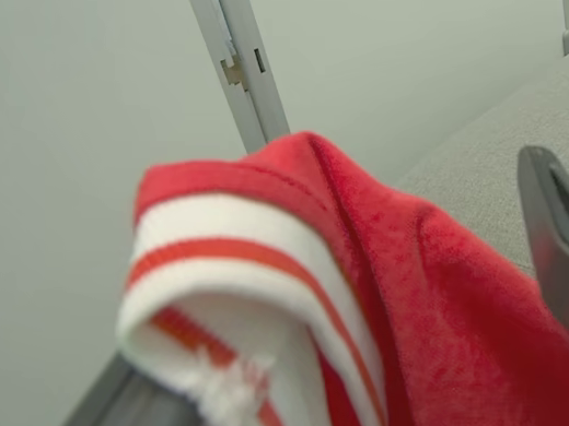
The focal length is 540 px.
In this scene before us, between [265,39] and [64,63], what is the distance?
0.866 ft

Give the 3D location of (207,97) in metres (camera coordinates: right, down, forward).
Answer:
(-0.101, -0.154, 0.735)

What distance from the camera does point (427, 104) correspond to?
0.990 m

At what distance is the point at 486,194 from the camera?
0.515m

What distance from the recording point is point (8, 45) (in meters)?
0.594

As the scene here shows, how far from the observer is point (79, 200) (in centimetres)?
67.2

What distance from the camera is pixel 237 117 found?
77.0 cm

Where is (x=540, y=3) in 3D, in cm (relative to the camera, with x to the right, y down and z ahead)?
(60.9, -50.1, 116.2)

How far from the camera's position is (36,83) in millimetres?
617

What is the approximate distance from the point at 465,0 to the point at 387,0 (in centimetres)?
23.0

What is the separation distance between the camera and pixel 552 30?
48.04 inches

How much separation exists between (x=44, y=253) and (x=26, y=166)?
99 mm

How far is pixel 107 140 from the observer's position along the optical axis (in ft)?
2.214

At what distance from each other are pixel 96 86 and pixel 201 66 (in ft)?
0.438

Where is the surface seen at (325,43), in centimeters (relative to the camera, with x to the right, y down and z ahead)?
(6.2, -26.5, 82.3)

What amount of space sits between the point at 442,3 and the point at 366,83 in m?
0.254

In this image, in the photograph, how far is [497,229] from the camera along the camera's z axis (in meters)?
0.477

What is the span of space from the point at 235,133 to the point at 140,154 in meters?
0.133
